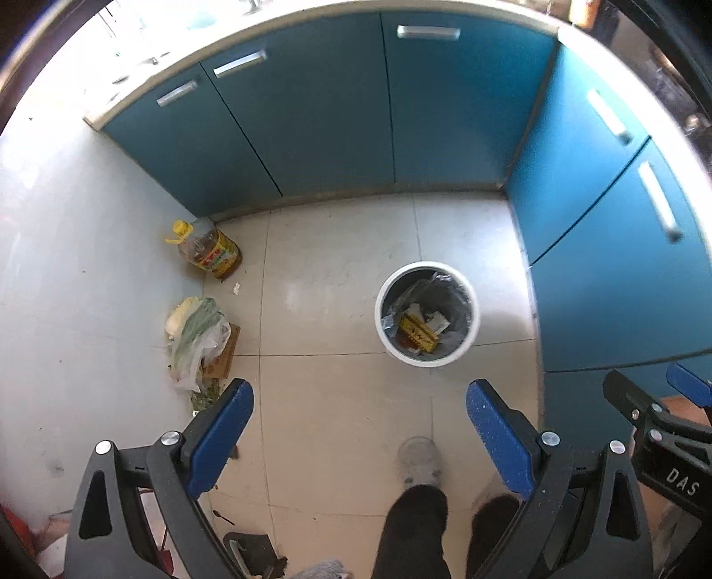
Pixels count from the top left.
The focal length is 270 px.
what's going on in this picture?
a wrist or gripper camera looks down at a kitchen floor with blue cabinets around it, a lined white bin in the middle, a yellow-capped bottle and bags by the wall, and someone's legs at the bottom.
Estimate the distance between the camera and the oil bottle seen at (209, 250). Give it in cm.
82.8 centimetres
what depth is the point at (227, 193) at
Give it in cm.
85.2 centimetres
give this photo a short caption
kitchen floor seen from a gripper camera
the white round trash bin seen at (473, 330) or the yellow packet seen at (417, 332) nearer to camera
the white round trash bin
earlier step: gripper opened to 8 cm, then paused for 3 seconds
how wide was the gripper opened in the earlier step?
it was opened to 8 cm.
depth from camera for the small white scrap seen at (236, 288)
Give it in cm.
98.3 centimetres
